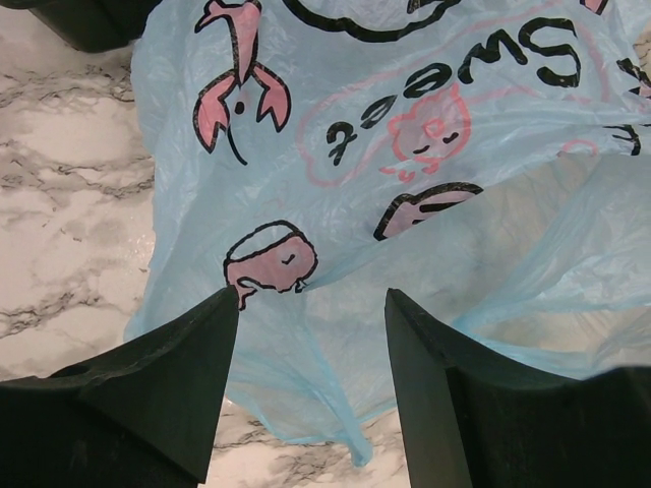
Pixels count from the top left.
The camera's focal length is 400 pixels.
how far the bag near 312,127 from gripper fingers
~98 mm

